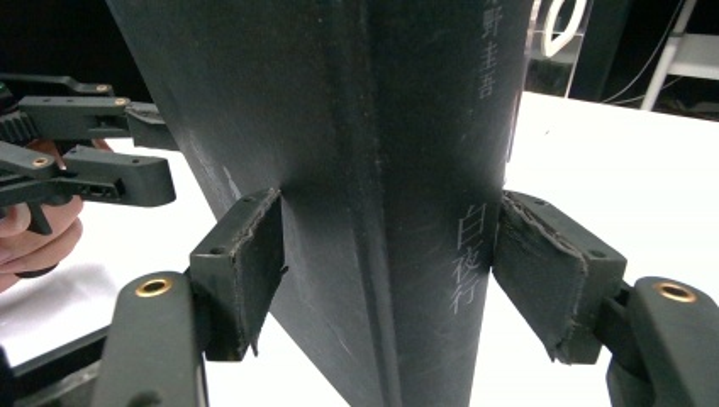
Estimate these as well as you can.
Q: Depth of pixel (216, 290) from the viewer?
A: Around 6.6 centimeters.
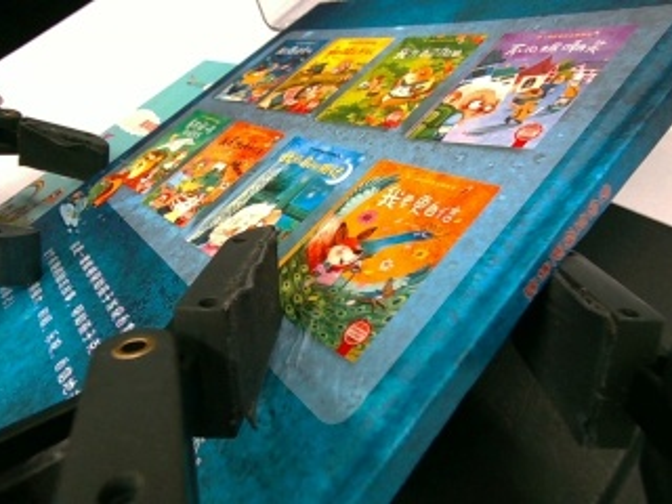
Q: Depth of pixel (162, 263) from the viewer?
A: Around 14.0 centimeters.
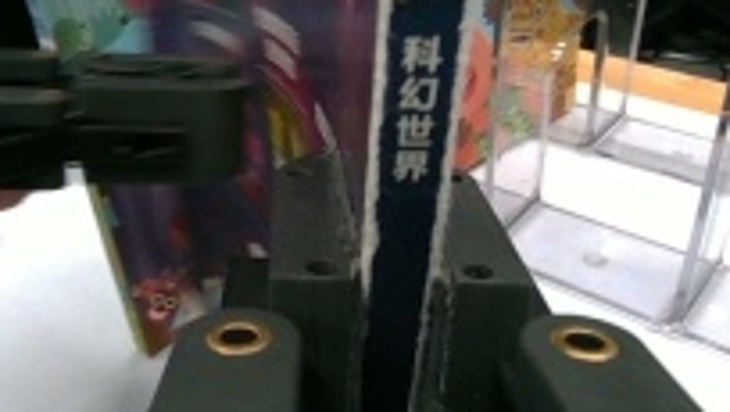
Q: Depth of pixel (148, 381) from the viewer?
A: Around 28.3 centimeters.
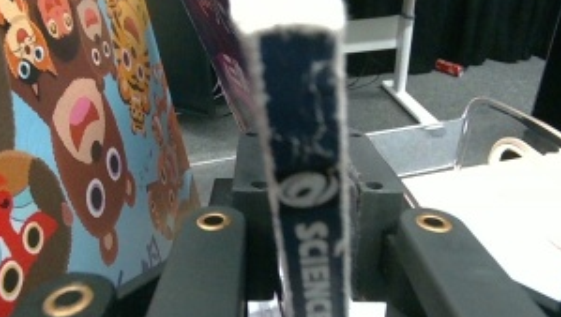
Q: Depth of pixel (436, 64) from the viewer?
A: Around 223.2 centimeters.
